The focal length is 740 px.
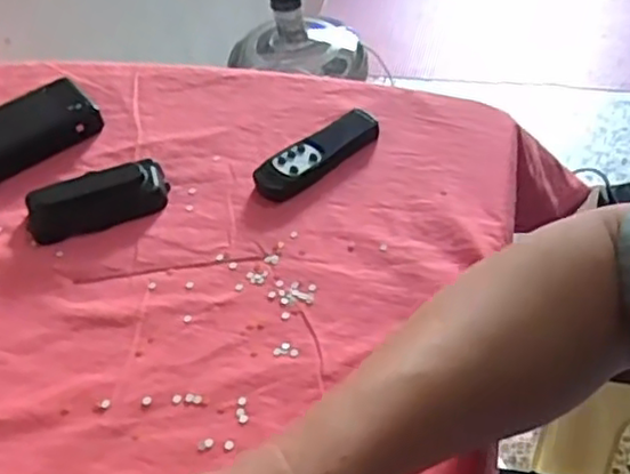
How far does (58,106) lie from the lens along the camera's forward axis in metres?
0.672

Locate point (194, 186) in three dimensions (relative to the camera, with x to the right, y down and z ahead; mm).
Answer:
(-98, -41, 609)

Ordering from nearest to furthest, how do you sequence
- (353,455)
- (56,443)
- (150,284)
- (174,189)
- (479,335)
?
(353,455) < (479,335) < (56,443) < (150,284) < (174,189)

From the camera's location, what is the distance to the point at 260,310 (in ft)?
1.693

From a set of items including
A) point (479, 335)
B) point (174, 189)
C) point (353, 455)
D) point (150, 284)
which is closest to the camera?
point (353, 455)

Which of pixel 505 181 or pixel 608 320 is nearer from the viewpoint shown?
pixel 608 320

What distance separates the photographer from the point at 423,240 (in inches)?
21.38

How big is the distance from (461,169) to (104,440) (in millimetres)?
331

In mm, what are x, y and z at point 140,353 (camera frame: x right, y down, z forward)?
(-117, 78, 505)

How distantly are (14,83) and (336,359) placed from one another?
0.463 meters

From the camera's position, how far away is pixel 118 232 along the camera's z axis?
0.582 meters

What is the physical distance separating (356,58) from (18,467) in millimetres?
1214

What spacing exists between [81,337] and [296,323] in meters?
0.150

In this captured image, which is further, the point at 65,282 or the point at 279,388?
the point at 65,282

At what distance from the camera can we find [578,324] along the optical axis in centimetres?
38.5

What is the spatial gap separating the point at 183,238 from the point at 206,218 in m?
0.024

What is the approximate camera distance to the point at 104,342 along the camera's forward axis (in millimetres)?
515

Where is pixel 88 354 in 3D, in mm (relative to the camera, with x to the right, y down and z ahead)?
(-153, 80, 509)

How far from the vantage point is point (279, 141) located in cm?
63.9

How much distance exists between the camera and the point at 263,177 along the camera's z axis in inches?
23.05

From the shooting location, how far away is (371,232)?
55.5cm

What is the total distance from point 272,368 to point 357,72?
1175 millimetres
